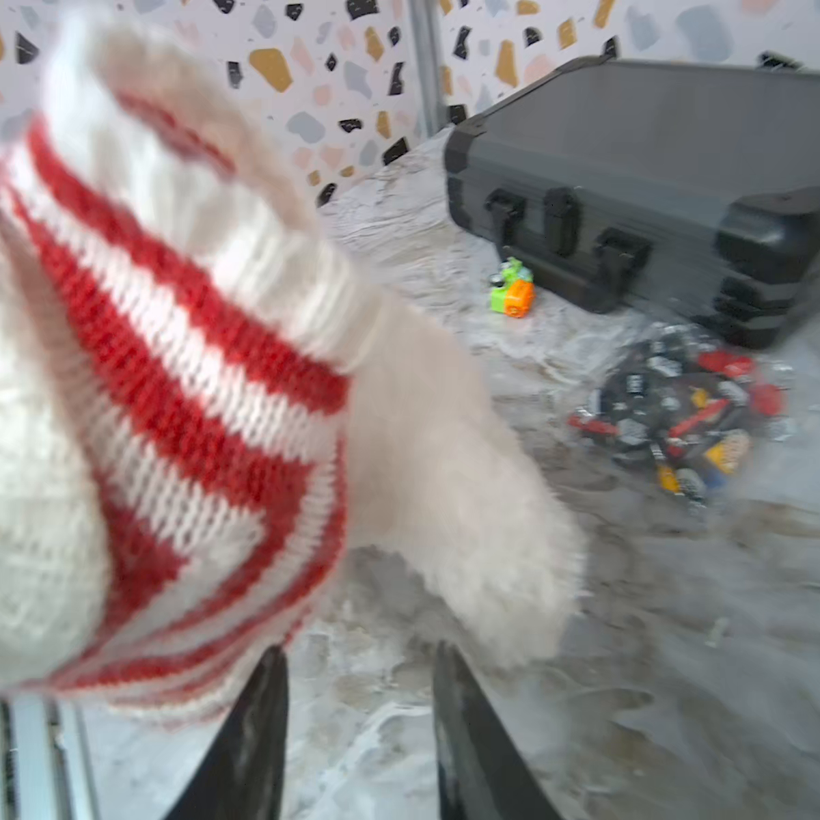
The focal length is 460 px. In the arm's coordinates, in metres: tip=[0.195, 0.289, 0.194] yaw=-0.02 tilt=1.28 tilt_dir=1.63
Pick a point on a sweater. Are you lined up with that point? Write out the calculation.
Sweater: pixel (176, 370)
Going straight down, the gripper lands at: (459, 806)
Offset right in the picture ≈ -0.010 m
Offset up in the picture ≈ 0.021 m
Picture right, in the arm's axes = (cos(yaw), sin(yaw)) = (cos(-0.02), sin(-0.02)) = (1.000, -0.020)
Picture up, in the arm's axes = (-sin(yaw), cos(yaw)) = (0.020, 1.000)
Move = offset right × picture right + offset up × picture up = -0.010 × (1.000, -0.020) + 0.021 × (0.020, 1.000) = (-0.010, 0.021) m
New position = tip + move = (0.195, 0.289) + (-0.010, 0.021) = (0.185, 0.310) m
Length of the move = √((-0.010)² + 0.021²) = 0.023 m
Lined up (within 0.02 m)? 0.023 ≥ 0.02, so no
